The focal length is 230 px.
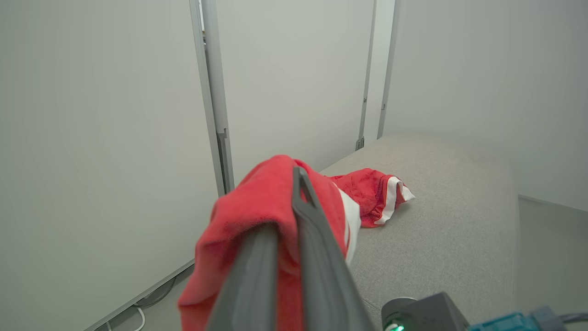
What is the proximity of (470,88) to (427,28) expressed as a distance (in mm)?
366

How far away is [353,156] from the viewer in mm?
918

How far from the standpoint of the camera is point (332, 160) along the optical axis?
1.349 metres

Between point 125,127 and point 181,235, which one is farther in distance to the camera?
point 181,235

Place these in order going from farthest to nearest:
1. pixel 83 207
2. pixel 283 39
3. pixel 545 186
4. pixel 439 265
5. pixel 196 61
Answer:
1. pixel 545 186
2. pixel 283 39
3. pixel 196 61
4. pixel 83 207
5. pixel 439 265

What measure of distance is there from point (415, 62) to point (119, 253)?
148.8 cm

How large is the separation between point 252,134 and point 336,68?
59.8cm

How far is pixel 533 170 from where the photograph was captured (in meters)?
0.998

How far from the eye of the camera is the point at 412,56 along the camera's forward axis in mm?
1188

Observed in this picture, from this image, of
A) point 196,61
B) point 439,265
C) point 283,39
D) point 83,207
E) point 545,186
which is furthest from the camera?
point 545,186

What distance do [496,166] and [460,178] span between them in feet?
0.739

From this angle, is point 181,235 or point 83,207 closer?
point 83,207

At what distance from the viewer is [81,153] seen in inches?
18.45

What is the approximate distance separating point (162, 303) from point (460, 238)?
2.802 ft

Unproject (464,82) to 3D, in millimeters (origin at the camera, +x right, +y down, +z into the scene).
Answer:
(831, -377, 1070)

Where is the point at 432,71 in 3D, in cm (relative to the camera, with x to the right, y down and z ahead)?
(71.9, -45.8, 114.6)

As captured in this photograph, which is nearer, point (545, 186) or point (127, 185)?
point (127, 185)

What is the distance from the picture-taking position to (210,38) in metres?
0.627

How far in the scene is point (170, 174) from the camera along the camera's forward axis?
2.082 feet

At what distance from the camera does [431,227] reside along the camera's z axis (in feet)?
1.548

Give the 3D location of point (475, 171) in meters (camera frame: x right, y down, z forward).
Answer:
(0.580, 0.040, 0.705)

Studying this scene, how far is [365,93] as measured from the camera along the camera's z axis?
56.81 inches

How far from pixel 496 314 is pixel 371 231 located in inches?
8.82
